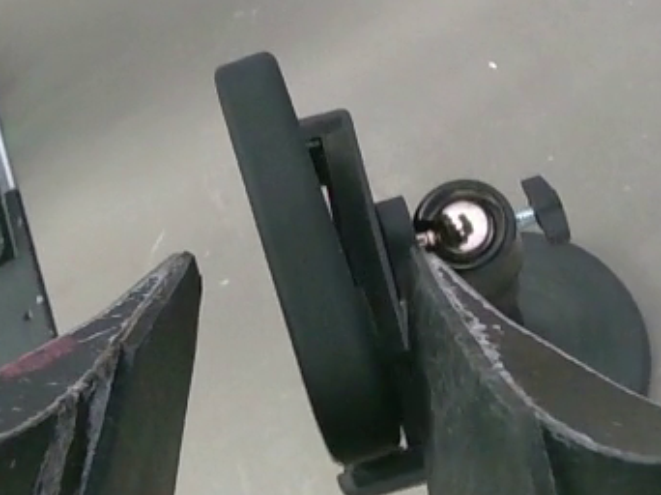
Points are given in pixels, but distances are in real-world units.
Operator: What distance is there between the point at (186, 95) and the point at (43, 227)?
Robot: around 11.9 centimetres
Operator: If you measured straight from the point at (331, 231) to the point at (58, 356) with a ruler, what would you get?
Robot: around 4.8 centimetres
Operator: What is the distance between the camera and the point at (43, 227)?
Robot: around 46.1 centimetres
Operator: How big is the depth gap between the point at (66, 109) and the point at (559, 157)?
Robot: around 11.1 centimetres
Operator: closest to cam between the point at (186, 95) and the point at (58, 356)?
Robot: the point at (58, 356)
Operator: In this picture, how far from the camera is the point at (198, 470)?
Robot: around 38.2 centimetres
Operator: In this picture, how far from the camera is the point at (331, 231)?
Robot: around 12.6 centimetres
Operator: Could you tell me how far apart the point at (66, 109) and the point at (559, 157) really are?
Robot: around 31.1 centimetres
